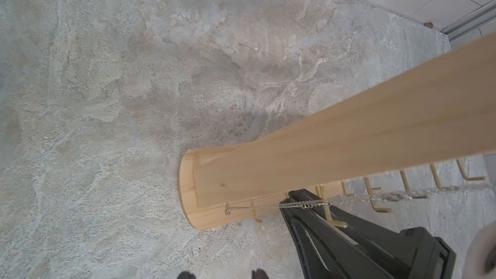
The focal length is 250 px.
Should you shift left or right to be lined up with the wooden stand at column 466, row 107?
Right
